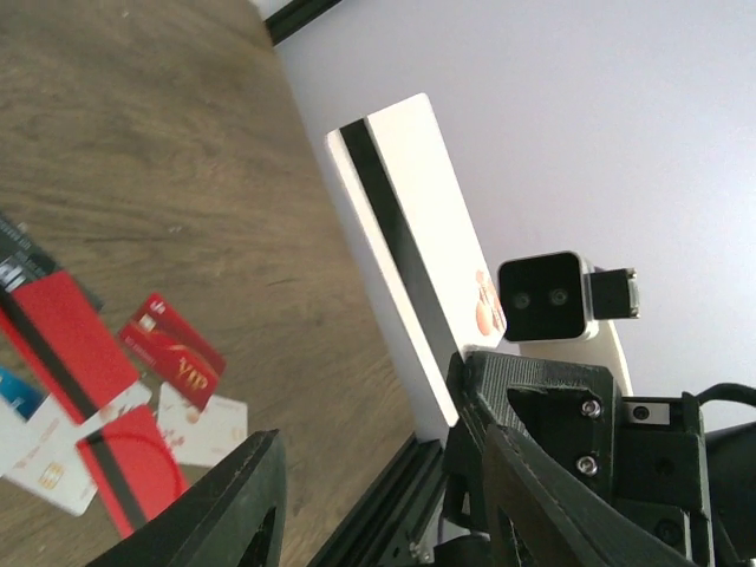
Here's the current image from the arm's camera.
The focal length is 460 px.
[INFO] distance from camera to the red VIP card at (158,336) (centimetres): 34
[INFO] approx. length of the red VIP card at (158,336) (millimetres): 85
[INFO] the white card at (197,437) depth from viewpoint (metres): 0.34
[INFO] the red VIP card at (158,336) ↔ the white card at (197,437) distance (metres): 0.08
